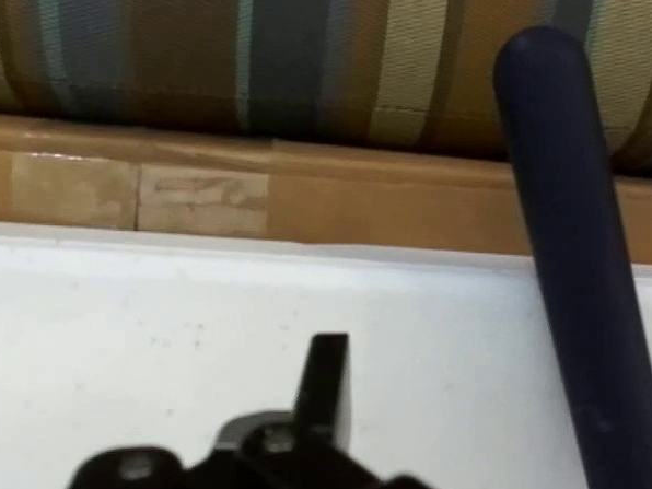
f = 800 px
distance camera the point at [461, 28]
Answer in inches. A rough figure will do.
10 inches

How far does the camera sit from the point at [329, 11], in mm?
254 millimetres

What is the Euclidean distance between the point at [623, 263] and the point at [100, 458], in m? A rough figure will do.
0.13 metres

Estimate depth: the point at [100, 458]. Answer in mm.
109 millimetres

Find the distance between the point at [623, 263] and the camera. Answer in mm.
187 millimetres

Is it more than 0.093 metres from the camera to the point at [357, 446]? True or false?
true

